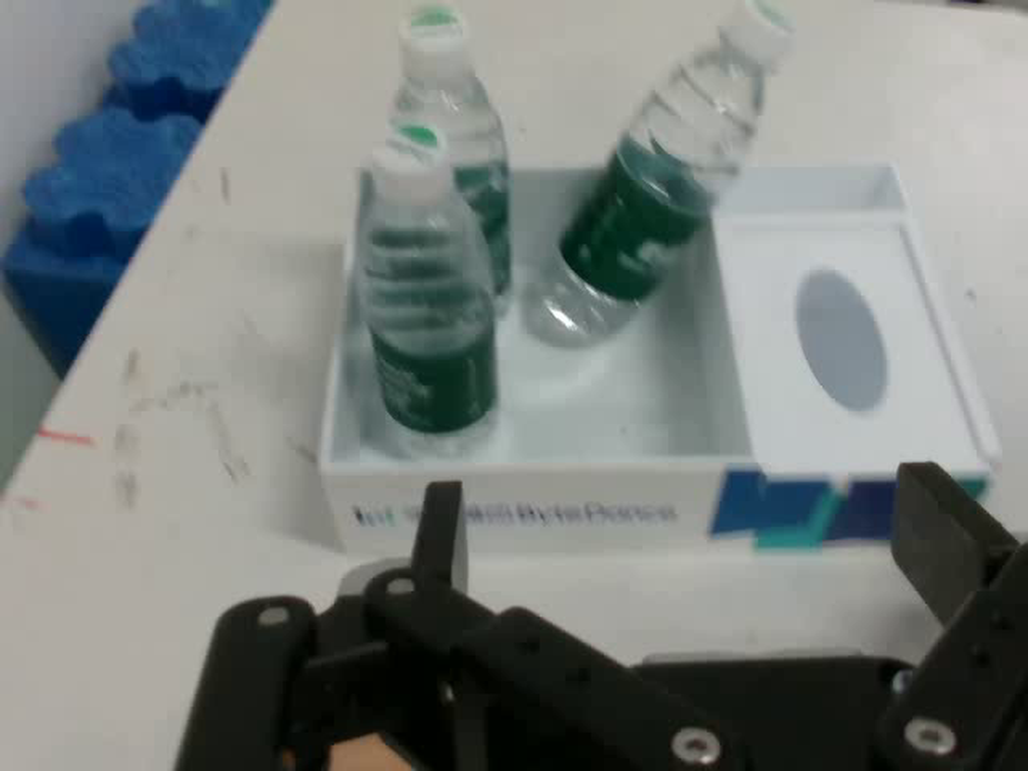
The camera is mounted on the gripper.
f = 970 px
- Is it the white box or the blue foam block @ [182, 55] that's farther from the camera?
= blue foam block
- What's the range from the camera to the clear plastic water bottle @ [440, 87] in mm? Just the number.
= 434
